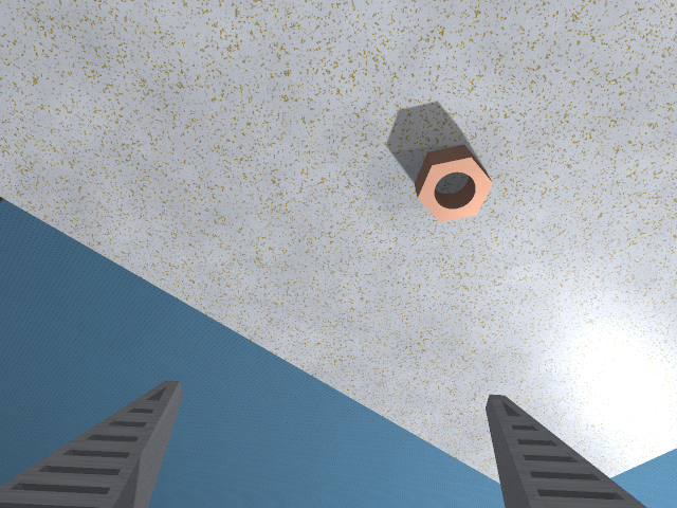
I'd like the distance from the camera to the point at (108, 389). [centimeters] I'd say 138.4cm.
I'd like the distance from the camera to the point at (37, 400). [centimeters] I'd say 142.4cm.
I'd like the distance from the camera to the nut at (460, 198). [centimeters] I'd say 29.0cm.
